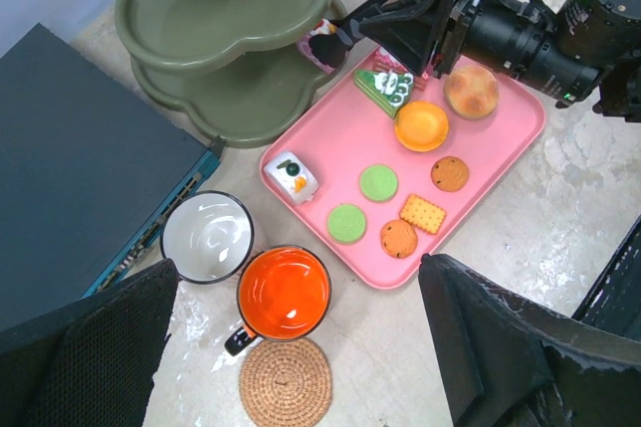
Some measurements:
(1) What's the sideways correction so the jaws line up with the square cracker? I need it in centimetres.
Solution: Right 11.6 centimetres
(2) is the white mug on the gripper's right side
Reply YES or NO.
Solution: NO
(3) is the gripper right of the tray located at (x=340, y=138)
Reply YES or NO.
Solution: NO
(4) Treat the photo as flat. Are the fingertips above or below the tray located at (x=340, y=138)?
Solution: Below
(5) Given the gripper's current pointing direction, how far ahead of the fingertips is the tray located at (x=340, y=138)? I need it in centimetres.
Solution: 31.8 centimetres
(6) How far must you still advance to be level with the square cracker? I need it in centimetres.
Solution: 22.9 centimetres
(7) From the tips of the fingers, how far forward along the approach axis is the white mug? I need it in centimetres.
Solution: 16.5 centimetres
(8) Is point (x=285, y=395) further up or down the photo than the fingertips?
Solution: Down
